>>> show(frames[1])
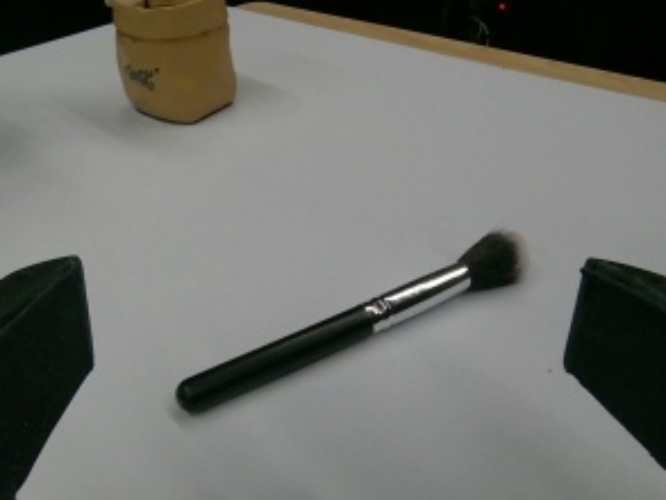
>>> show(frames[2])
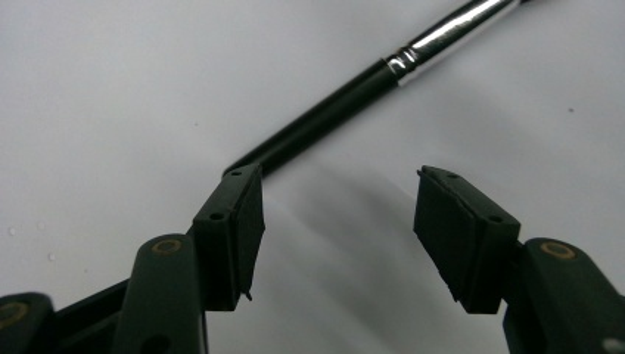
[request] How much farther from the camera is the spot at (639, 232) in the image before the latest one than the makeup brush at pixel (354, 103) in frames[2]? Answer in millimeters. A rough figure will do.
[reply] 130 millimeters.
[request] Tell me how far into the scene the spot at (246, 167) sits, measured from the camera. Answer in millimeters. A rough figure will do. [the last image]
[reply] About 117 millimeters.
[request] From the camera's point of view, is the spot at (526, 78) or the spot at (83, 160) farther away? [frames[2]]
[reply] The spot at (83, 160).
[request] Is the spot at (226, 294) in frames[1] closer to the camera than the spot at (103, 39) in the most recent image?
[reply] No.
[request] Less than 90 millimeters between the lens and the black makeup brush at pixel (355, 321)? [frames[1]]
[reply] No.
